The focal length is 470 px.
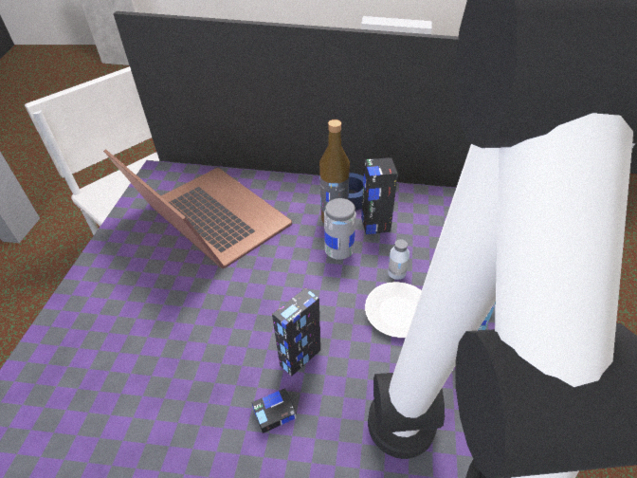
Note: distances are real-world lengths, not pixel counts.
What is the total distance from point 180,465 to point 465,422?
683 mm

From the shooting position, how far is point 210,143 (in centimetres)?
155.7

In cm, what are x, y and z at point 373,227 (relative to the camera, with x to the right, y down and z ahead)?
(14.9, -3.2, 126.1)

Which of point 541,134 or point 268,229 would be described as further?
point 268,229

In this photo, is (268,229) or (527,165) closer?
(527,165)

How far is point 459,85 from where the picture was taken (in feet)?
1.04

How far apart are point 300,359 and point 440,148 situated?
2.645ft

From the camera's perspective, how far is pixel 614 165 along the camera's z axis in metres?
0.26

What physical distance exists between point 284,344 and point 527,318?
0.67 m

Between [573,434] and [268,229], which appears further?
[268,229]

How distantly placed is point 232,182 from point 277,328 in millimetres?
651

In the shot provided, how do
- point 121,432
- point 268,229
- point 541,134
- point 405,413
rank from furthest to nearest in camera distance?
point 268,229 > point 121,432 > point 405,413 > point 541,134

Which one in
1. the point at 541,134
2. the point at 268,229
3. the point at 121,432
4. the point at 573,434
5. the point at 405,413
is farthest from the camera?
the point at 268,229

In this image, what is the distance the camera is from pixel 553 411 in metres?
0.28

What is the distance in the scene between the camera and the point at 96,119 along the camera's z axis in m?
1.86

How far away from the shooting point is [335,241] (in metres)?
1.17

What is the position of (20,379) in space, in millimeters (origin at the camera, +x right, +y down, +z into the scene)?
(-601, 285, 1005)

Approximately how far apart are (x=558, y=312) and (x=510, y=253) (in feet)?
0.15

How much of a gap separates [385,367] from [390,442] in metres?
0.17

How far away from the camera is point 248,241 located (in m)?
1.25

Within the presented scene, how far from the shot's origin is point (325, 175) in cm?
118.9

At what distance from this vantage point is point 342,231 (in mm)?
1139

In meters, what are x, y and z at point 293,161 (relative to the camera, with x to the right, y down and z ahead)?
(-0.081, -0.252, 1.554)
